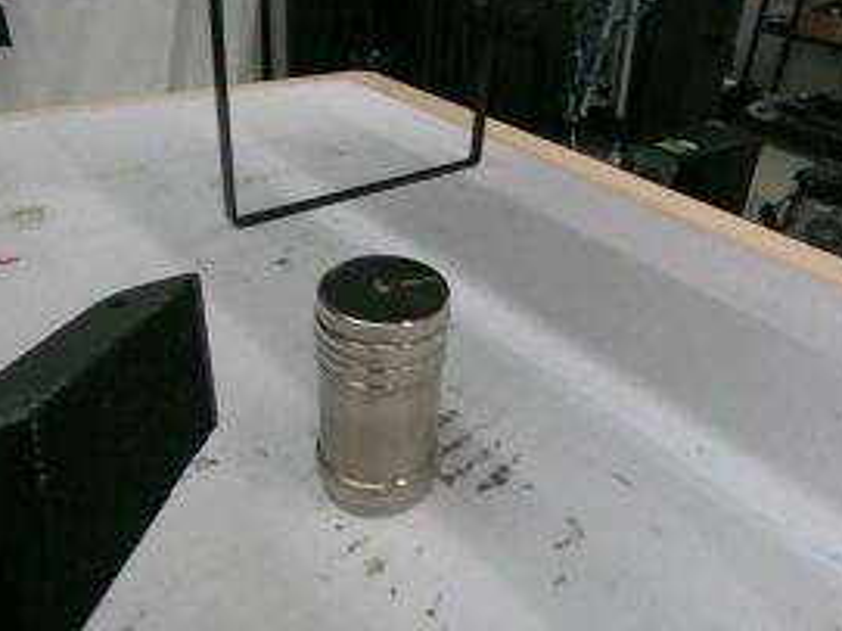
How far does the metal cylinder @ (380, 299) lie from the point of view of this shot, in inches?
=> approx. 7.8 in
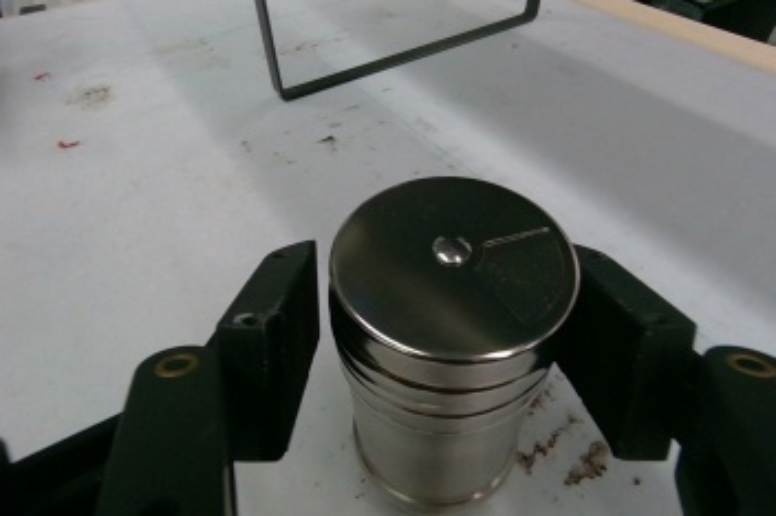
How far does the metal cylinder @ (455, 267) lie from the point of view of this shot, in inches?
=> approx. 2.9 in
